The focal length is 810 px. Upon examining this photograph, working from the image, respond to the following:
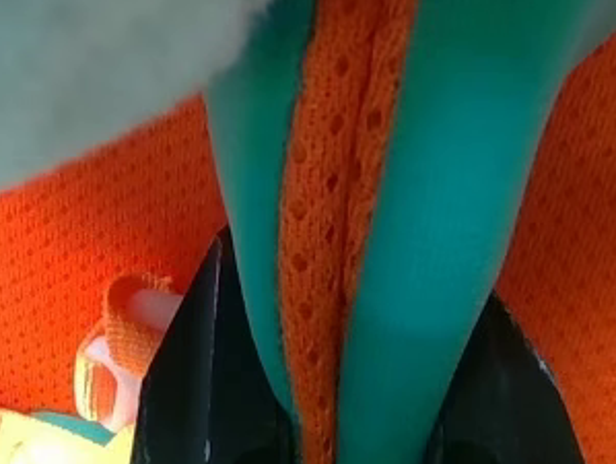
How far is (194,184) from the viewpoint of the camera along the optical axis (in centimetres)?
12.8

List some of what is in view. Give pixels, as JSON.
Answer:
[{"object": "teal trim band", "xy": [441, 229]}]

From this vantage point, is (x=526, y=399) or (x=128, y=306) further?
(x=128, y=306)

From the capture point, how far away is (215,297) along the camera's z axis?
98mm

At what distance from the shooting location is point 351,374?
0.278ft

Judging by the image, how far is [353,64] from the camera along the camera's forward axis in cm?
6.8

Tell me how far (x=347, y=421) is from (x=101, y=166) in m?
0.07

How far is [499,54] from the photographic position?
0.219ft

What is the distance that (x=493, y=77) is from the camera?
0.07 meters

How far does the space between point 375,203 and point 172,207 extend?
62mm

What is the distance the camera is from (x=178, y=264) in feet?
0.44

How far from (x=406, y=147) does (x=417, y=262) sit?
0.01 meters

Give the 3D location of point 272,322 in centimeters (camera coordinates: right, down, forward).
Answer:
(-0.4, 0.9, 8.3)

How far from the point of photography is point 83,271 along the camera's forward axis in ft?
0.45

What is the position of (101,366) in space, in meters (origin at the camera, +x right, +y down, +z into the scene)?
(-0.034, 0.022, 0.135)
